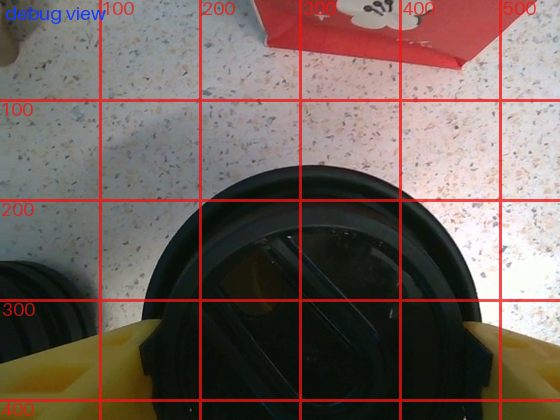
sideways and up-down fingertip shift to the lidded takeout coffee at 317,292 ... right 0.1 centimeters / up 1.5 centimeters
